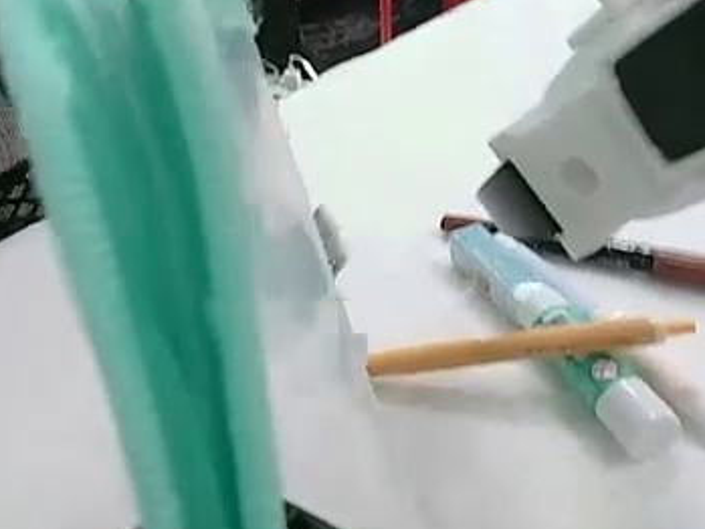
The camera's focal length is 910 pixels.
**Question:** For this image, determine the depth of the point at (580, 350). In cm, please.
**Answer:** Looks like 31.5 cm.

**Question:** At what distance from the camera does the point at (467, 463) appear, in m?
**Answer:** I'd estimate 0.299 m.

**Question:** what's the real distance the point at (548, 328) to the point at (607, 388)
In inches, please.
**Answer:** roughly 1.2 in

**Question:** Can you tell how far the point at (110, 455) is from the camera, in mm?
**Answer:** Estimated at 337 mm.

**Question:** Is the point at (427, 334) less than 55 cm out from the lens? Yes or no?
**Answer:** Yes.

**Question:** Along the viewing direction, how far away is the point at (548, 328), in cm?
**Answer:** I'd estimate 32.1 cm.

